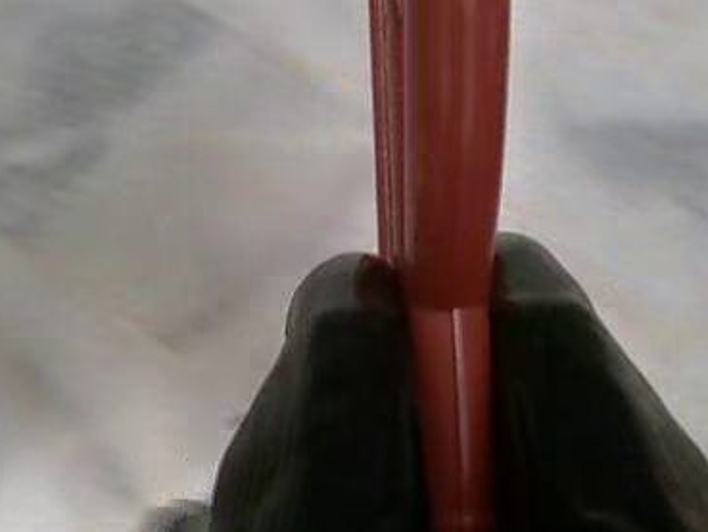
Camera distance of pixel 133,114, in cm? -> Looks like 62.4cm.
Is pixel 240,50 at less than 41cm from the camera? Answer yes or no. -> No.
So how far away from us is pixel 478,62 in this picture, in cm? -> 6.8cm from the camera.
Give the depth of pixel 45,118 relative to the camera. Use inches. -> Looks like 24.3in.
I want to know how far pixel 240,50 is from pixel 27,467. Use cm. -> About 37.8cm apart.
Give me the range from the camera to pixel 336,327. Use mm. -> It's roughly 72mm from the lens.
